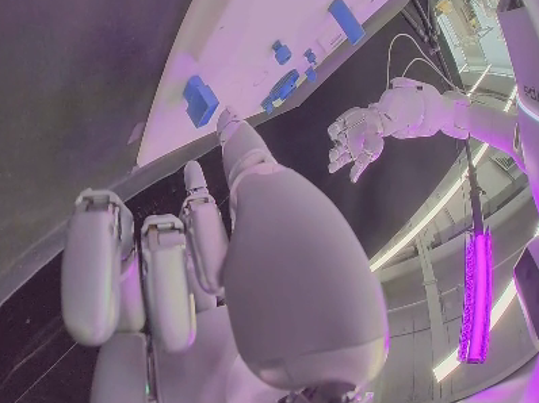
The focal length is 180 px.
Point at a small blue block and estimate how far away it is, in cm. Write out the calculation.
Location: (199, 92)
Edge pixels: (186, 109), (211, 92)
Span in pixels = sqrt((211 - 186)**2 + (109 - 92)**2) = 30 px
Actual span ~ 2.1 cm
Depth = focal length * actual span / span in pixels = 180 * 2.1 / 30 = 12.6 cm
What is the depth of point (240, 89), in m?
0.199
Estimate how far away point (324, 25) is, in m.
0.156
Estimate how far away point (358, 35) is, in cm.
12.1
